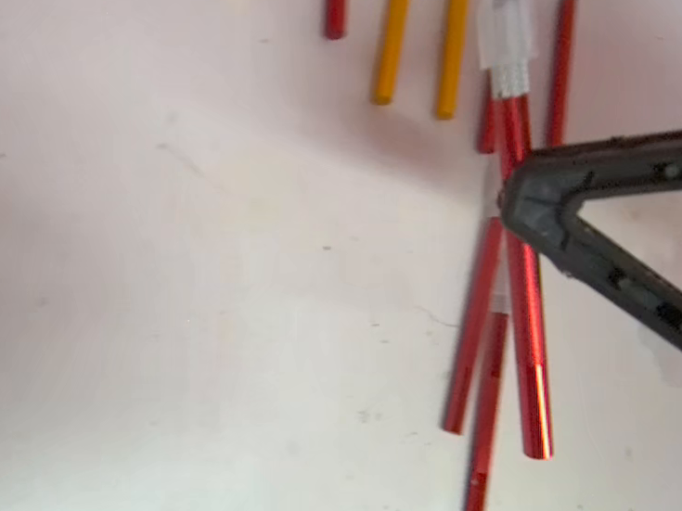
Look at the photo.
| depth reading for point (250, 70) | 0.211 m |
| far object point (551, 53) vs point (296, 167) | Point (551, 53) |
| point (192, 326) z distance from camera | 0.186 m |
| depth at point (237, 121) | 0.204 m |
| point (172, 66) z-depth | 0.186 m |
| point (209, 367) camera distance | 0.190 m |
